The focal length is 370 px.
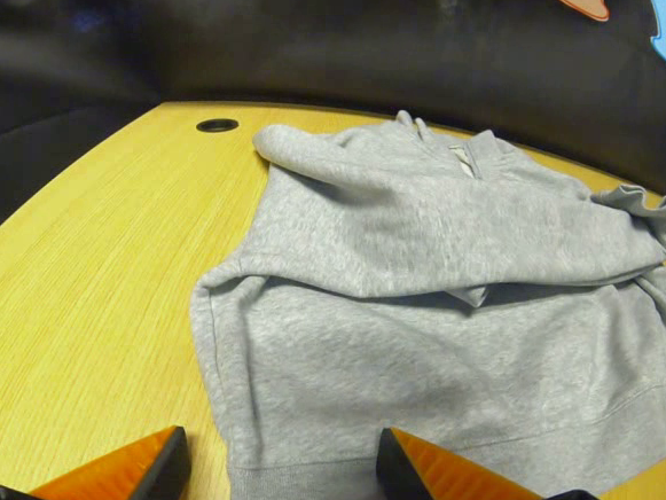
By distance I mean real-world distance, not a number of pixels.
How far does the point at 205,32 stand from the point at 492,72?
0.407 metres

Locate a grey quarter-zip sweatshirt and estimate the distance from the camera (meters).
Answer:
[449, 327], 0.200 meters

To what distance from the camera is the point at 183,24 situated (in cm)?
38.9

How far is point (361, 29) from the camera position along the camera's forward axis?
410mm

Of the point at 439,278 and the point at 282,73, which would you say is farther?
the point at 282,73

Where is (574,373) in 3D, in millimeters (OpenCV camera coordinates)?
(142, 74, 166)

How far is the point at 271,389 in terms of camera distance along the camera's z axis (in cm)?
15.3

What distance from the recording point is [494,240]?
21.7cm

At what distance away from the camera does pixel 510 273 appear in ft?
0.673

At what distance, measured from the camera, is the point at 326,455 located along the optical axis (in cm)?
12.5

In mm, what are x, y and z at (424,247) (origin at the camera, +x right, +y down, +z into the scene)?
(53, -3, 206)

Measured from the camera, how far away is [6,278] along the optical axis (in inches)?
7.40

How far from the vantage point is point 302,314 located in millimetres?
191

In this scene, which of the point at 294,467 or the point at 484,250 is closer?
the point at 294,467

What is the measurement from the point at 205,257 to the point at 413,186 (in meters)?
0.145

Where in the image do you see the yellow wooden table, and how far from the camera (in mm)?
(48, 315), 173 mm

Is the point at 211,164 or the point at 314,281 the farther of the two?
the point at 211,164

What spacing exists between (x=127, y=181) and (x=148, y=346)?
0.216 metres

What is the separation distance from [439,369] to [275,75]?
0.487 metres
